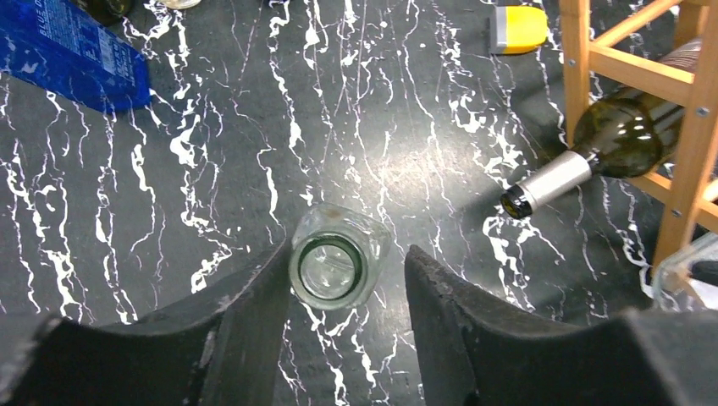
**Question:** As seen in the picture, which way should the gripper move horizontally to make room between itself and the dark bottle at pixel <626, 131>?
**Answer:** left

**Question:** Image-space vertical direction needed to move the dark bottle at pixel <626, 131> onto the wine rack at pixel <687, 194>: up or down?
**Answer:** down

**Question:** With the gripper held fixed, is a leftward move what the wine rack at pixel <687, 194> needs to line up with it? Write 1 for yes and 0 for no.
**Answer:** 1

